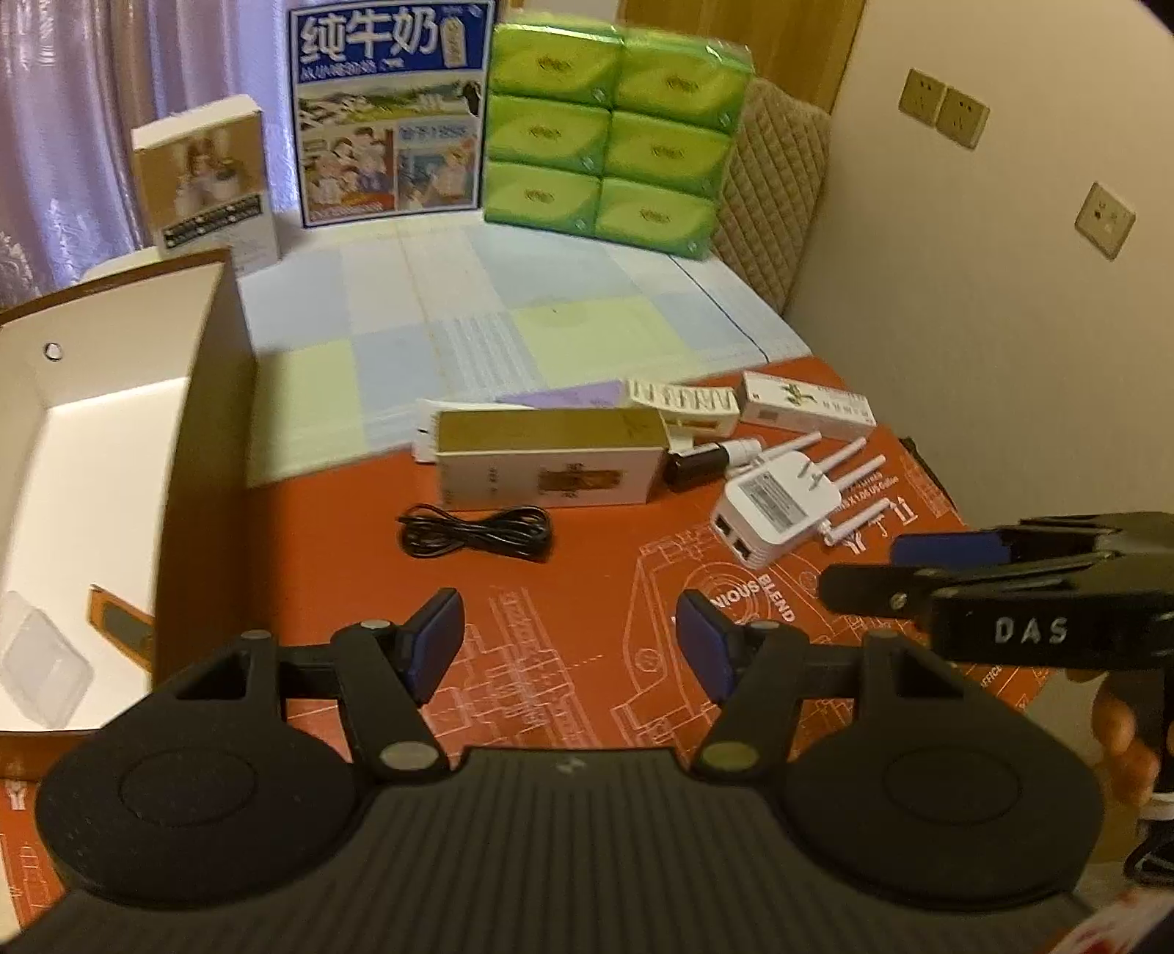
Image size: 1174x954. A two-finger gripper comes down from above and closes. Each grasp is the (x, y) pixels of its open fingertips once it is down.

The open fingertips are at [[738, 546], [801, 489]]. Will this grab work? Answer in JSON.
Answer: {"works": false, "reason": "too_narrow"}

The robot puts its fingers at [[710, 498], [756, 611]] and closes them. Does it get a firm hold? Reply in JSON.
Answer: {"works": false, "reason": "off_balance"}

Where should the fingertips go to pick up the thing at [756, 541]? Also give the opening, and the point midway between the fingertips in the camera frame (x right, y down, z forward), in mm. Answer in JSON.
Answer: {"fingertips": [[743, 470], [792, 571]], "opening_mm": 89, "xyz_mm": [139, 36, 372]}

